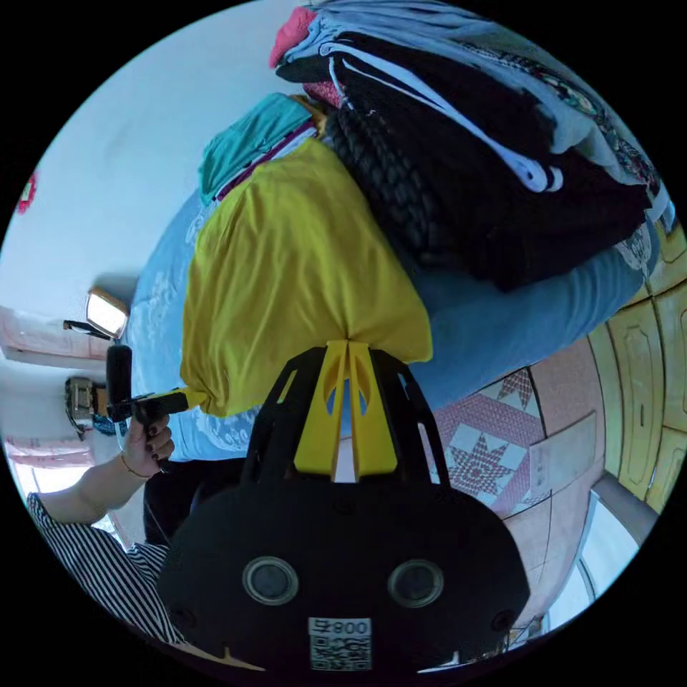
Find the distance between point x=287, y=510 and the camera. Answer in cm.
4.2
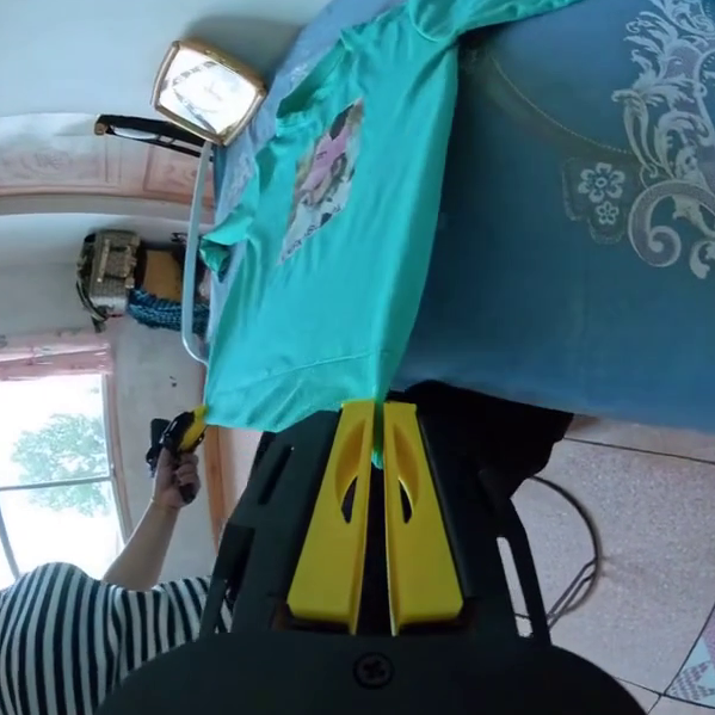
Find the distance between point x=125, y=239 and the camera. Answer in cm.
224.9
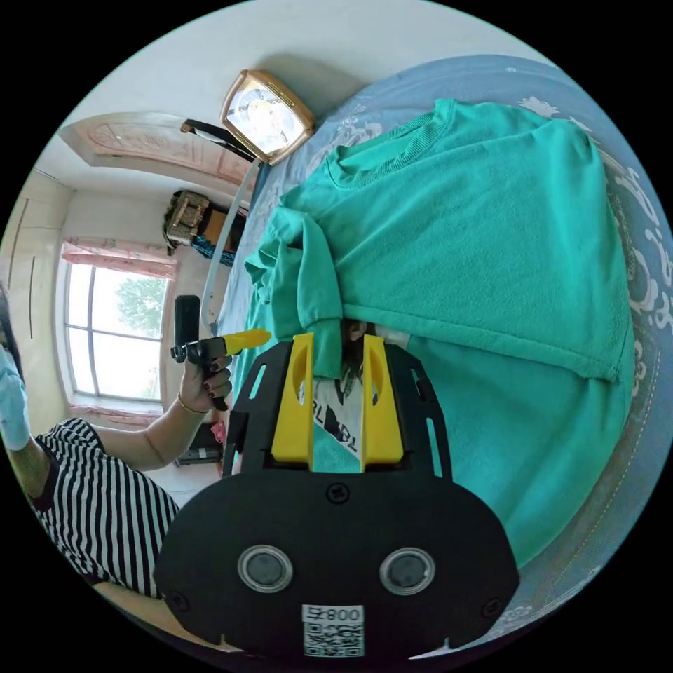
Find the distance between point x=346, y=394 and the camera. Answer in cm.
23.0
